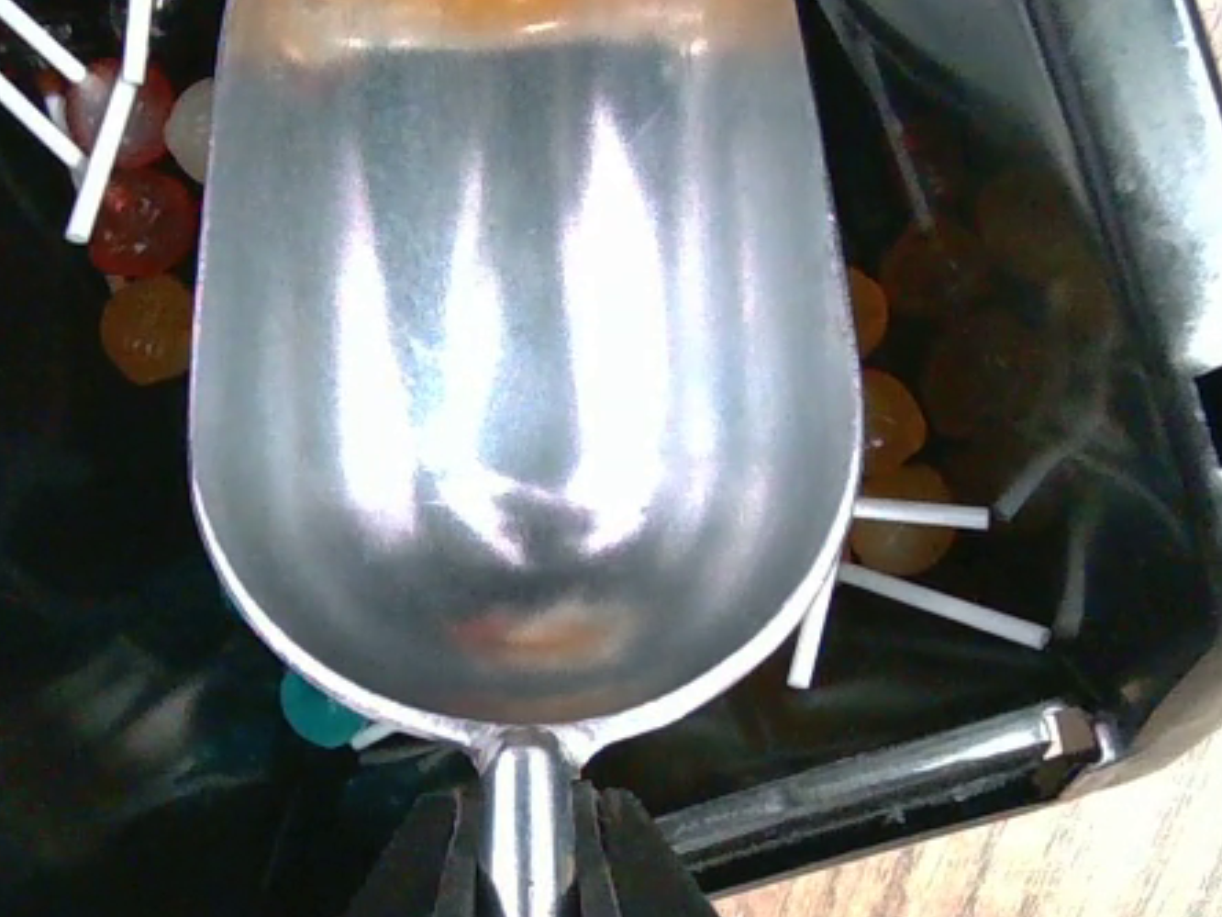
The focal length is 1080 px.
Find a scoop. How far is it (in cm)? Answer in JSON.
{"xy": [527, 384], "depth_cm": 10.7}
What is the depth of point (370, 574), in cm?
9.7
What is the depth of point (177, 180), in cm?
14.5
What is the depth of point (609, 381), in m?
0.10
